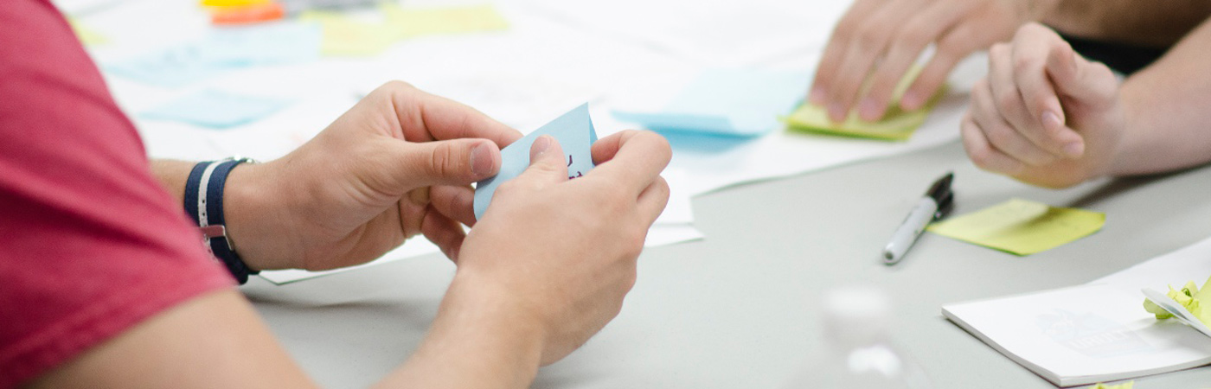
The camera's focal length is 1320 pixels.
The point at (1118,128) lies at roughly 0.773 m from the camera.
The camera's distance to the point at (1029,59) comes out to 0.751 m.
Comparing the point at (1202,118) with the point at (345,161), the object at greater depth is the point at (1202,118).
distance from the yellow sticky note seen at (1021,226) to the point at (1118,128) is roughly 0.087 m
